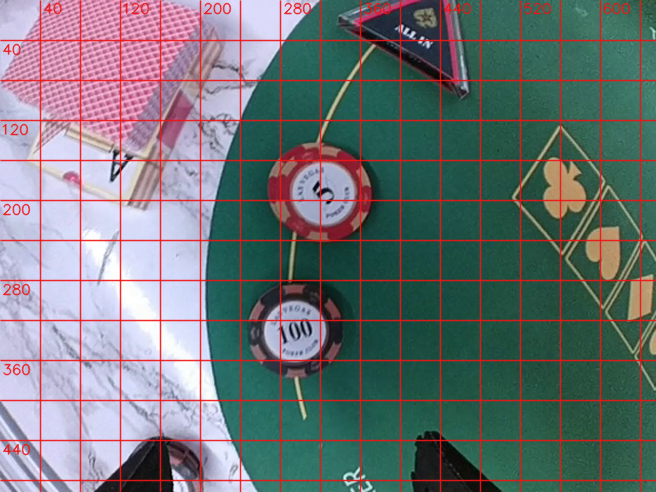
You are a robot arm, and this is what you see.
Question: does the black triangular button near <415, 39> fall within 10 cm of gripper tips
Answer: nope

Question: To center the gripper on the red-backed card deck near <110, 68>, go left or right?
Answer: left

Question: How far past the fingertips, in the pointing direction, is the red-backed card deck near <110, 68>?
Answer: 9.3 cm

